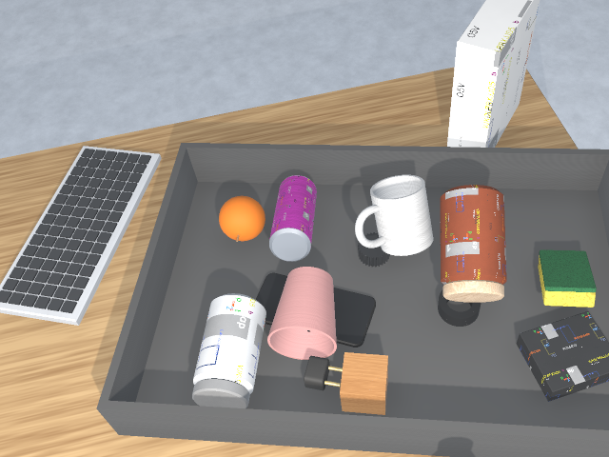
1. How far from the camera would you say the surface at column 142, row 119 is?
It's about 230.8 centimetres away.
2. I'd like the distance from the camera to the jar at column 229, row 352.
It's about 75.6 centimetres away.
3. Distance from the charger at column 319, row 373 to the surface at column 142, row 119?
roughly 172.2 centimetres
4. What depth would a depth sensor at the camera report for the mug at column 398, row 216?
Roughly 81.5 centimetres.
